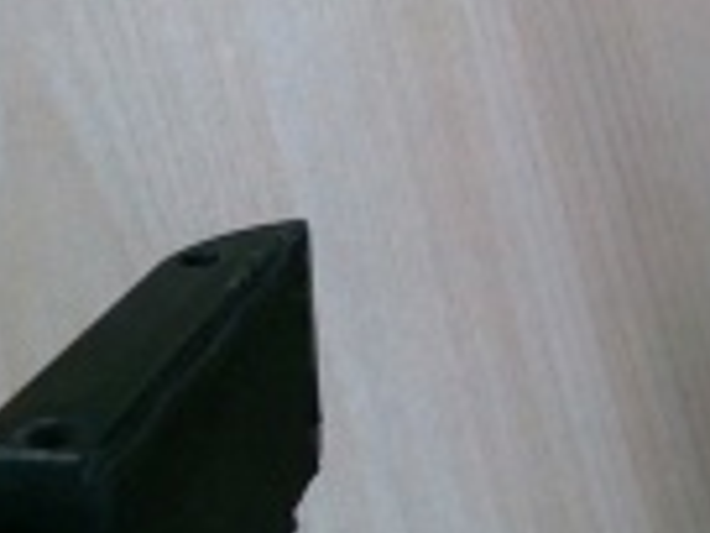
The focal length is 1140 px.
Q1. How distant is the spot at pixel <352, 310> from the spot at pixel <509, 148>? Measure in centimetres. Digits only.
A1. 3.4

Q2. Quick check: how far is the spot at pixel <691, 472> from the spot at pixel <138, 23>? Measure in centimetres. Digits only.
A2. 10.9

Q3. In terms of distance from the camera, does the spot at pixel <509, 148> exceed the spot at pixel <122, 436>?
A3. Yes.

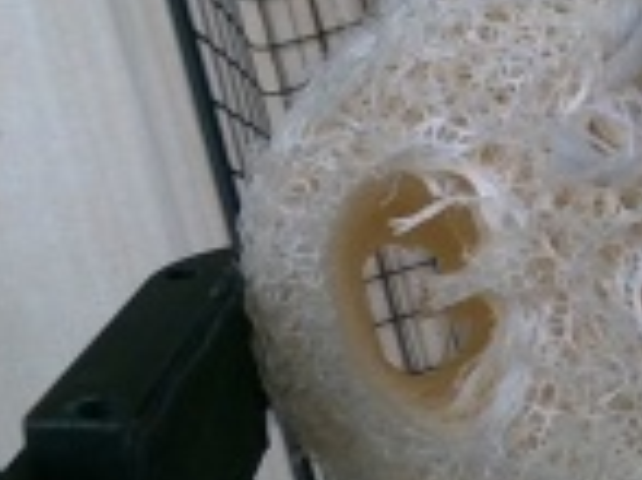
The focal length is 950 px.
Q4. How distant is the spot at pixel <635, 207> from the spot at pixel <535, 128>? Measure in centimetres. Digits only.
A4. 1.1

Q5. Quick check: how far is the spot at pixel <635, 202> from the spot at pixel <24, 346>? Measure in centimetres. Digits only.
A5. 21.0

